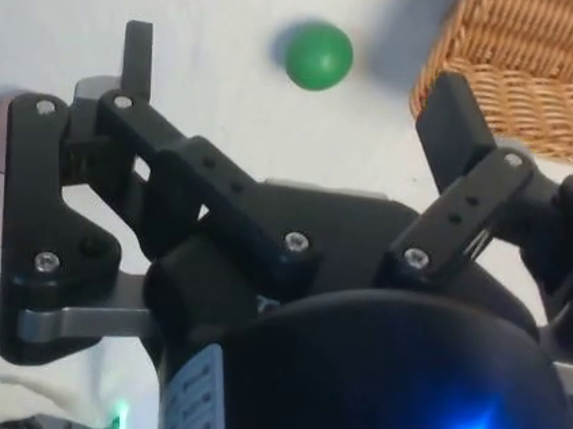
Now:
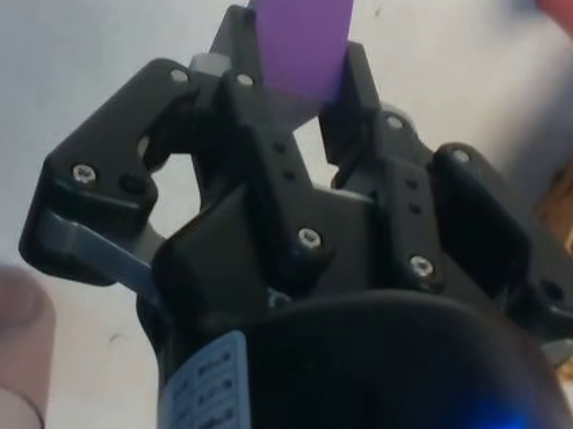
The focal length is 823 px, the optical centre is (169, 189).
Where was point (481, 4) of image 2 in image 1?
out of view
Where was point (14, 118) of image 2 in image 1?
out of view
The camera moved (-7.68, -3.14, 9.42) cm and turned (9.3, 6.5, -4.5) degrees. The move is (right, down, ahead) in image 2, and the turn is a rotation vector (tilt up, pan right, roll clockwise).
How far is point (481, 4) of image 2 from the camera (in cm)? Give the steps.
Match in image 1: out of view, so can't triangulate
Depth ≈ 39.8 cm
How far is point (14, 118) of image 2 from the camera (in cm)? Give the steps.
Match in image 1: out of view, so can't triangulate
Depth ≈ 42.9 cm
